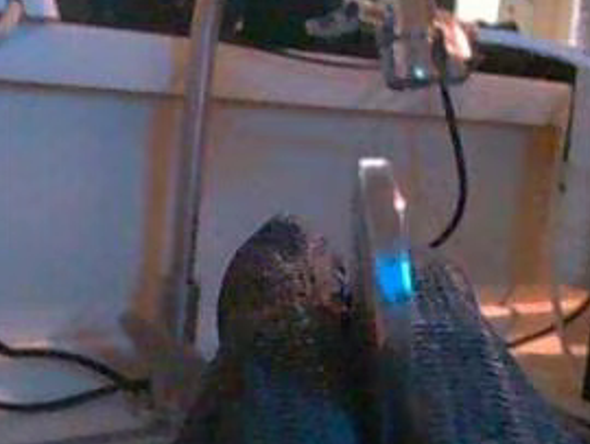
**Question:** How far away does the point at (42, 421) sit from the point where this was shot?
**Answer:** 51.6 centimeters, roughly.

**Question:** Judging from the image, how far is the point at (580, 346) from the point at (499, 272)?
**Answer:** Around 9.0 centimeters.

**Question:** how far away is the point at (429, 267) from the camera in this shot
**Answer:** The depth is 8.4 centimeters.

**Question:** Q: distance between the point at (549, 232) and the point at (429, 267)?
**Answer:** That's roughly 72.8 centimeters.

**Question:** Can you tell me which is farther away, the point at (134, 254) or the point at (580, 346)?
**Answer:** Looks like the point at (580, 346).

**Question:** how far is the point at (42, 421) from the point at (326, 106) in real life
**Answer:** ~27.8 centimeters

